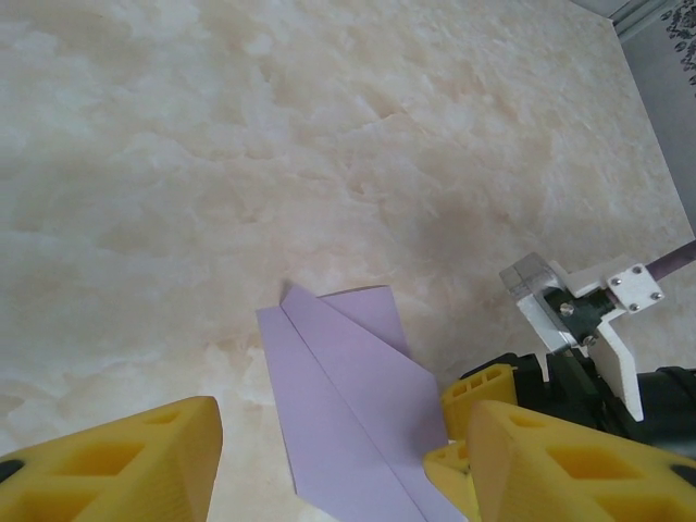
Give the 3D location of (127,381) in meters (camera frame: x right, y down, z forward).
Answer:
(-0.101, 0.055, 0.202)

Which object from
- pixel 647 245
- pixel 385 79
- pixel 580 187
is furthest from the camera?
pixel 647 245

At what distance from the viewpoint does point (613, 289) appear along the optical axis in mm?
178

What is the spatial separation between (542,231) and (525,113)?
13.8 cm

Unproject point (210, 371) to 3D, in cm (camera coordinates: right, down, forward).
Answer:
(-6.8, 5.5, 22.2)

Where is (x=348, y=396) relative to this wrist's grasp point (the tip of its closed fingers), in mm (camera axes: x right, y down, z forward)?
(4, 45, 162)

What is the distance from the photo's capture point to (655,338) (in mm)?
445

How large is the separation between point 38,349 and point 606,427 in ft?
0.861

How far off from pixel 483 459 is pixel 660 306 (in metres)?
0.505

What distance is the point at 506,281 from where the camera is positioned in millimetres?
222

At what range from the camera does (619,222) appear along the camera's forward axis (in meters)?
0.480

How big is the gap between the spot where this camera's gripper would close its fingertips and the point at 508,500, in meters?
0.035

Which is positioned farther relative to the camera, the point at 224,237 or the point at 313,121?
the point at 313,121

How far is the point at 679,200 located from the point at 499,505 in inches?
26.75

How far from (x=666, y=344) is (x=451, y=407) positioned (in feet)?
1.110

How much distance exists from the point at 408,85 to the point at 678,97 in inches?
21.67

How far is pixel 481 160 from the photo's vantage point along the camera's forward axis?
1.271ft

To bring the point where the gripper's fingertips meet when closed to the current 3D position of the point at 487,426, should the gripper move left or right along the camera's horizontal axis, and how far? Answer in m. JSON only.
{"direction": "right", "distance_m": 0.028}

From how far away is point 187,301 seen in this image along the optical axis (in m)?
0.227

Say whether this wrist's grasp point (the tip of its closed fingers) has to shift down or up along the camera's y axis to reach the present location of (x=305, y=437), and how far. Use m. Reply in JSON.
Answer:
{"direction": "down", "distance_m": 0.061}

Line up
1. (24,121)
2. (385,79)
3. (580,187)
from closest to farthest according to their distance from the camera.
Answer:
1. (24,121)
2. (385,79)
3. (580,187)

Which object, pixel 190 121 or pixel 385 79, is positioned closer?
pixel 190 121

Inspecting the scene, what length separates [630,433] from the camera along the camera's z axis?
0.607ft

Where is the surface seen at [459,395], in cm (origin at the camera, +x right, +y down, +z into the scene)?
(7.3, 8.1, 26.3)

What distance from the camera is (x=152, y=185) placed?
236mm

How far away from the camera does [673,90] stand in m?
0.657

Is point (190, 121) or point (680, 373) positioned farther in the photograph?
point (190, 121)
